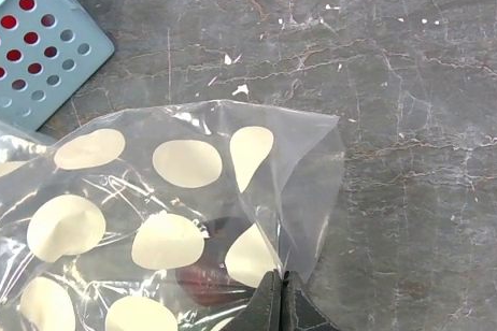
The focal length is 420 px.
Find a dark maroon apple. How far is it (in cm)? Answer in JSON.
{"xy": [207, 282], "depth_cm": 16.5}
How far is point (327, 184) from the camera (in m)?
0.242
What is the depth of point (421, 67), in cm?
24.4
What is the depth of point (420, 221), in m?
0.229
